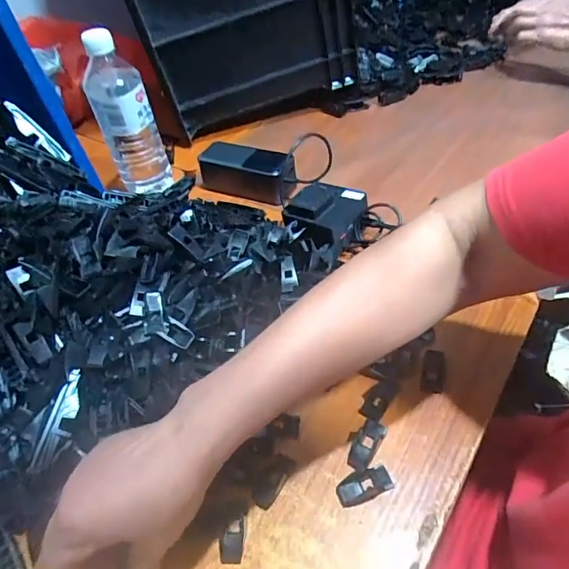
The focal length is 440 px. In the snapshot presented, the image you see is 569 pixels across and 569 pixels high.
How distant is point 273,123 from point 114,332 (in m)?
0.510

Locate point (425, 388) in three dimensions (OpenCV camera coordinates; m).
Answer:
(0.124, 0.091, 0.390)

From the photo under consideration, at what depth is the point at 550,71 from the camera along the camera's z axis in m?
0.742

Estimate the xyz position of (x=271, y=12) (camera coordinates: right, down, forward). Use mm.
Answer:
(-18, -393, 640)

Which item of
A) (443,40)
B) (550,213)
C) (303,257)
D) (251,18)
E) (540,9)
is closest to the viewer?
(550,213)

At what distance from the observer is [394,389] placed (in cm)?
39.1

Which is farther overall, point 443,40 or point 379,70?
point 443,40

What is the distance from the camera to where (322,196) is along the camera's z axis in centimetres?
50.7

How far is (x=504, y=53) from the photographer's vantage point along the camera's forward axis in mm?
842

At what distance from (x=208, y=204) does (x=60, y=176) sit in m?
0.168

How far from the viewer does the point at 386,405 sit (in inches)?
15.12

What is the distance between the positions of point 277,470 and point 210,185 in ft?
1.383

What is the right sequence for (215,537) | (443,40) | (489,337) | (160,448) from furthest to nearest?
(443,40), (489,337), (215,537), (160,448)

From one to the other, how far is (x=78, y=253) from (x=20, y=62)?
0.210 metres

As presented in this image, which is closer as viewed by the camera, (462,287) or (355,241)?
(462,287)

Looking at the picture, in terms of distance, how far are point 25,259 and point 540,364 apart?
56.6 centimetres

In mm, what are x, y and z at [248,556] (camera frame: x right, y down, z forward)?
(-26, 195, 318)

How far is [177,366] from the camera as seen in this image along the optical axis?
384mm

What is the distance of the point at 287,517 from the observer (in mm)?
335

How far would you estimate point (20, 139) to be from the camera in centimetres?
48.9

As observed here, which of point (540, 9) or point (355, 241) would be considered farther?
point (540, 9)

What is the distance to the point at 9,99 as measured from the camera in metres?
0.487

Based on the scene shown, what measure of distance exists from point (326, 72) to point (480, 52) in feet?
1.157
